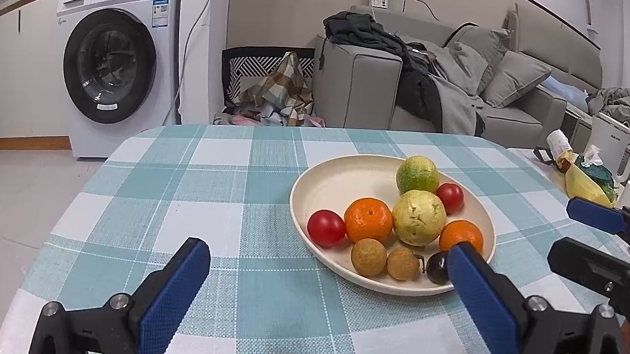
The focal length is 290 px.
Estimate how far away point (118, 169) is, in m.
0.29
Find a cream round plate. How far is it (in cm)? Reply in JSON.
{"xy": [331, 184], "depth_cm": 30.6}
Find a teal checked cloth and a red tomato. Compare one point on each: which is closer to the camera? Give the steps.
Teal checked cloth: pixel (280, 350), depth ≈ 14.6 cm
Red tomato: pixel (326, 228), depth ≈ 22.0 cm
Comparison: 14.6 < 22.0
Closer: teal checked cloth
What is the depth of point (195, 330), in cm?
14.6
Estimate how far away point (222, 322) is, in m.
0.16
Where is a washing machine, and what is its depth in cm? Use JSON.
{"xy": [118, 21], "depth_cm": 77.1}
